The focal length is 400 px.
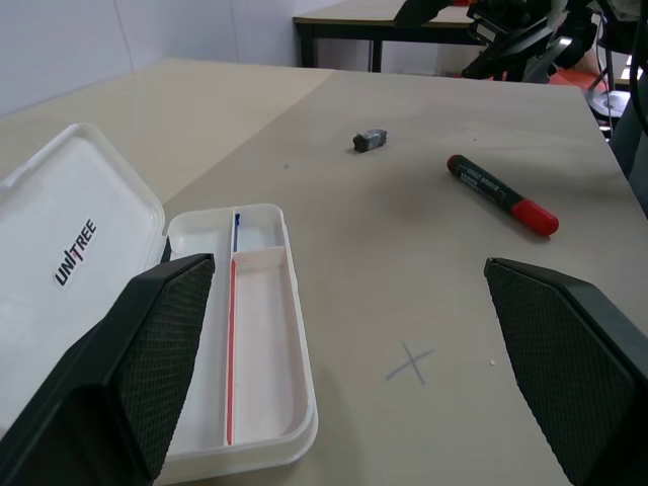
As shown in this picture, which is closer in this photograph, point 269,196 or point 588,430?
point 588,430

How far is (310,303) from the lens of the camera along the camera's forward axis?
0.244 metres

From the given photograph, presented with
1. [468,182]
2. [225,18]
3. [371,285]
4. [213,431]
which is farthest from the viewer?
[225,18]

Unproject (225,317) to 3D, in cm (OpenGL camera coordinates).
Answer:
(-5.8, -4.3, -23.6)

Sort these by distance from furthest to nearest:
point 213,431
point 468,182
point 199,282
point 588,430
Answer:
point 468,182
point 213,431
point 199,282
point 588,430

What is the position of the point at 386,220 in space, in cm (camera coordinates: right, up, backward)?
(5.1, 2.0, -32.3)

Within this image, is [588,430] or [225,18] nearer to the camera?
[588,430]

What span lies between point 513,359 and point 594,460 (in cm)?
2.7

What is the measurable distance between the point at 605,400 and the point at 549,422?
17 mm

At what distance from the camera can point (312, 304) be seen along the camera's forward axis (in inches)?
9.56

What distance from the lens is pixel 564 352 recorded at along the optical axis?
2.78 inches

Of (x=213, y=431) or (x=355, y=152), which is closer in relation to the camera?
(x=213, y=431)

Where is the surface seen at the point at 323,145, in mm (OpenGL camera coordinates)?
(0, 117, -469)

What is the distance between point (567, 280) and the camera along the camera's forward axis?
7.6 cm

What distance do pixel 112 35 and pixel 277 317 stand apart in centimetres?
71.0

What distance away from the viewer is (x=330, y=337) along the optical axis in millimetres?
222

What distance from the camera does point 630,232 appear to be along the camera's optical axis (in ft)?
1.031

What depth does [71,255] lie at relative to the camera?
0.642 feet

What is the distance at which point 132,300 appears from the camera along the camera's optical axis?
69 mm

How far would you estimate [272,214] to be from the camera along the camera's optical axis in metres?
0.323

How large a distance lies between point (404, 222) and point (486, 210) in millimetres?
75

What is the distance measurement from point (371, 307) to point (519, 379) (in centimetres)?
15.6

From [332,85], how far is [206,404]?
0.619 m
